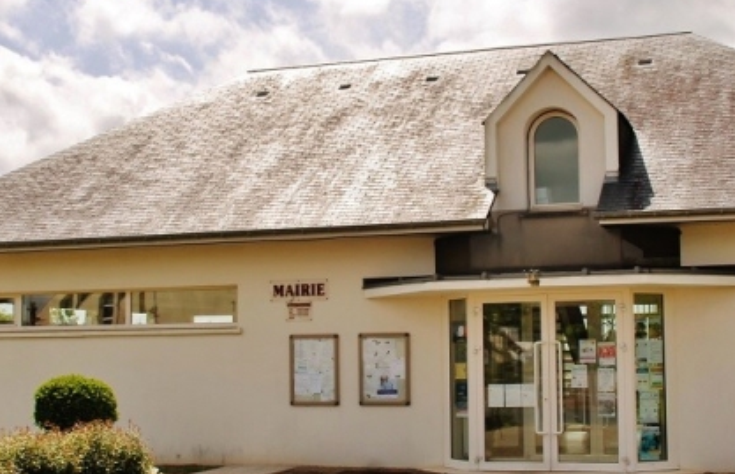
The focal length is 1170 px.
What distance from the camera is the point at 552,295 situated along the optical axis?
15668 millimetres

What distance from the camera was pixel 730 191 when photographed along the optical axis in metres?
15.7

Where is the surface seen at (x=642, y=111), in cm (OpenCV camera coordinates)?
(442, -201, 1864)

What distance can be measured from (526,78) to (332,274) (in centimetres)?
404

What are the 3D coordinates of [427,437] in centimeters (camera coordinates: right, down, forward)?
(86, 289, 1677)

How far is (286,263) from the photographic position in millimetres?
17700

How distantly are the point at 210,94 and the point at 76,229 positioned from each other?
563cm

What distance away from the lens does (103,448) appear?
13259 millimetres

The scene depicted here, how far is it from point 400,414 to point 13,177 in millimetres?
8785

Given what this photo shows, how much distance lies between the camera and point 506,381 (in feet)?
52.2

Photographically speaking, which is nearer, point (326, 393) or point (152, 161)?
point (326, 393)

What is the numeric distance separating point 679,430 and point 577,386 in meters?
1.53

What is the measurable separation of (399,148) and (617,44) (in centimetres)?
537

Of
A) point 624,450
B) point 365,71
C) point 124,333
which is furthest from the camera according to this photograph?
point 365,71

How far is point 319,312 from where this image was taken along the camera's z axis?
1745 centimetres

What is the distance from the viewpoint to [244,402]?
17.8 meters

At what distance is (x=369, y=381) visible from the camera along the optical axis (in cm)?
1711

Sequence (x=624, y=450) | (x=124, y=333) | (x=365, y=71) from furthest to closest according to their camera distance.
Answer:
(x=365, y=71) > (x=124, y=333) > (x=624, y=450)

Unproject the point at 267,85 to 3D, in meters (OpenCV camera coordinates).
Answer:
(-1.97, -2.98, 23.10)

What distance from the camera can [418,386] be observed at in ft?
55.3

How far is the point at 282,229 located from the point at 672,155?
581 cm

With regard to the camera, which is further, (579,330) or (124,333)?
(124,333)
